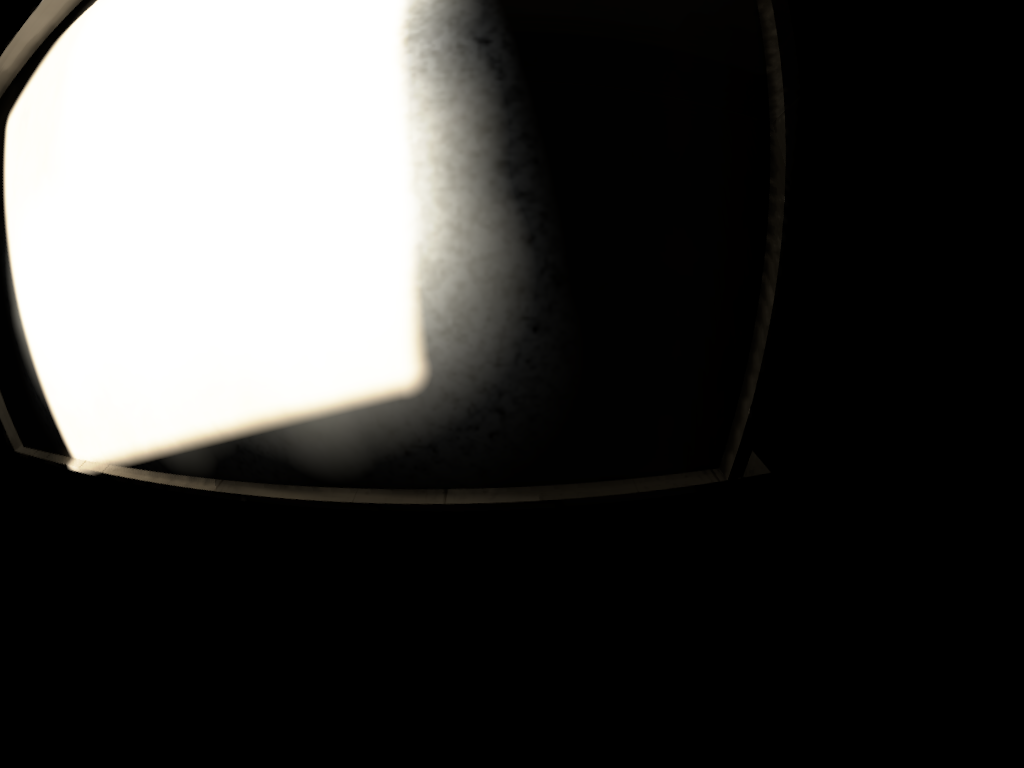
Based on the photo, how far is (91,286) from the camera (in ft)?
3.829

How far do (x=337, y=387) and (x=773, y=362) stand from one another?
1.887m

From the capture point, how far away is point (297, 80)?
37.48 inches

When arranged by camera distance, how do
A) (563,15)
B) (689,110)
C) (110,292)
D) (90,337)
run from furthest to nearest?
(90,337), (110,292), (689,110), (563,15)

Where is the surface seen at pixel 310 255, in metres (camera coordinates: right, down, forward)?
(-0.760, -0.485, 1.263)

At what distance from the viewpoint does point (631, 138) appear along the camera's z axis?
1.127 metres

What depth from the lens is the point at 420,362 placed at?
58.09 inches

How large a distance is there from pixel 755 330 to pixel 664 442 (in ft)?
2.190

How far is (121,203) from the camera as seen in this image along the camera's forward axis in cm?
102.3

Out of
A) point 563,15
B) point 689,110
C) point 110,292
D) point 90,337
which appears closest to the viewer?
point 563,15

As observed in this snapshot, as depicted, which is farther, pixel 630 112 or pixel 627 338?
pixel 627 338

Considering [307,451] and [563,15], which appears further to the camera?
[307,451]

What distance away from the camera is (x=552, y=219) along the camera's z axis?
49.52 inches

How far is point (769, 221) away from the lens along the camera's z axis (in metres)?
1.240

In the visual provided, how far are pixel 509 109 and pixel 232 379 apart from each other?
64.03 inches

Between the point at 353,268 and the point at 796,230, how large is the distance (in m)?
1.745

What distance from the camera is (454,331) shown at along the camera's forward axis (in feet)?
4.680

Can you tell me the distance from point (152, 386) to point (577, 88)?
245.4 cm

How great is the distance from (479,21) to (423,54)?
232 millimetres

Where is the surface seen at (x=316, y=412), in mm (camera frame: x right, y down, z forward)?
(-867, 126, 1556)

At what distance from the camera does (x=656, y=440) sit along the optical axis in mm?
1687

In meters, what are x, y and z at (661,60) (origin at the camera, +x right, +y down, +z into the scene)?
(0.545, -1.179, 0.980)

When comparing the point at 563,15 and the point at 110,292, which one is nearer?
the point at 563,15
